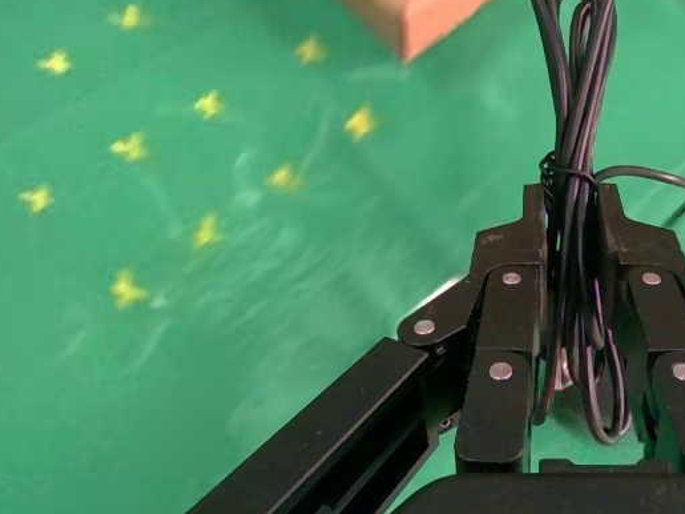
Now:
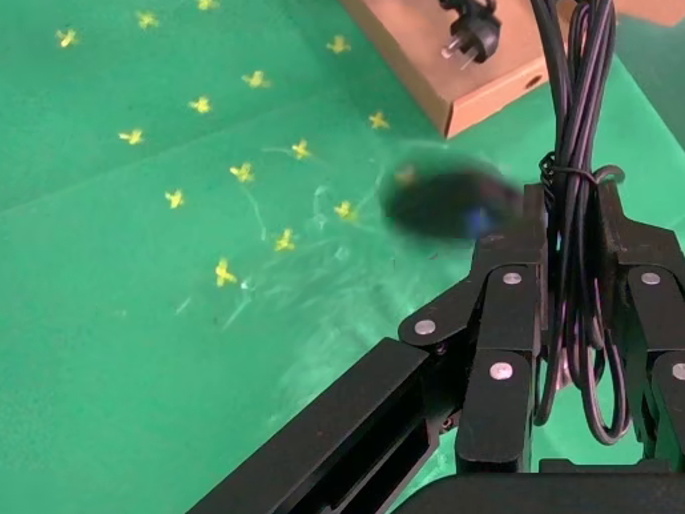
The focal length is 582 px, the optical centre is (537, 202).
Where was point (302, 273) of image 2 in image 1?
[238, 272]
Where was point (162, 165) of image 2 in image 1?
[14, 154]
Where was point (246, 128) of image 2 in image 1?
[127, 86]
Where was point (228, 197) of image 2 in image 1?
[115, 185]
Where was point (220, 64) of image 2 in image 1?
[74, 3]
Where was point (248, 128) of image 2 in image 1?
[129, 86]
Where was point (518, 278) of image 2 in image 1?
on the gripper
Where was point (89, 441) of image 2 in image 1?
out of view
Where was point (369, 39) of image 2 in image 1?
out of view
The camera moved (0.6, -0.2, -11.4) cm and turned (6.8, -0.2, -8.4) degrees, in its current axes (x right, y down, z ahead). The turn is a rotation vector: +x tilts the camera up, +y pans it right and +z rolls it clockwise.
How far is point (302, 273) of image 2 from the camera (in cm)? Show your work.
In image 1: (238, 272)
Lens distortion: small
Without the rotation = (238, 272) rotated by (-6.8, 0.2, 8.4) degrees = (223, 297)
Parallax in x = 223 - 302 = -79 px
Pixels from centre = 223 - 537 = -314 px
Depth = (focal length * move right - pixels from centre * move ahead) / parallax = (582 * 0.6 - (-314) * (-11.4)) / (-79) = (349.2 - 3579.6) / (-79) = -3230.4 / (-79) = 40.9 cm
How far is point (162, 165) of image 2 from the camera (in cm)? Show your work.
In image 1: (14, 154)
Lens distortion: small
Without the rotation = (14, 154) rotated by (-6.8, 0.2, 8.4) degrees = (30, 148)
Parallax in x = 30 - 162 = -132 px
Pixels from centre = 30 - 537 = -507 px
Depth = (focal length * move right - pixels from centre * move ahead) / parallax = (582 * 0.6 - (-507) * (-11.4)) / (-132) = (349.2 - 5779.8) / (-132) = -5430.6 / (-132) = 41.1 cm
